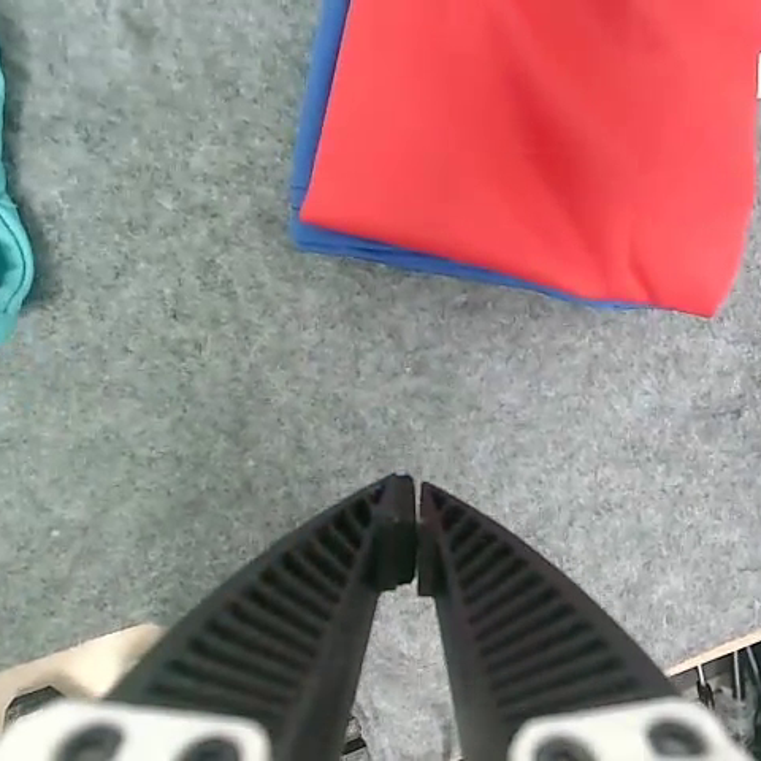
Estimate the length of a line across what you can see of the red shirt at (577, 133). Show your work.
Actual size: about 13.3 cm
Edges: (332, 97), (753, 160)
Apparent size = sqrt((753 - 332)^2 + (160 - 97)^2) = 426 px
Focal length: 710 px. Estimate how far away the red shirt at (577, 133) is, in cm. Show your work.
Depth = focal length * actual size / apparent size = 710 * 13.3 / 426 = 22.2 cm
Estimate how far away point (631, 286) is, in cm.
23.9
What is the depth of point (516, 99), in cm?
22.3
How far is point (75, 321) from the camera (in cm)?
24.3
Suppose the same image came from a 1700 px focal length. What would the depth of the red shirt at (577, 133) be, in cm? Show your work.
Depth = focal length * actual size / apparent size = 1700 * 13.3 / 426 = 53.1 cm
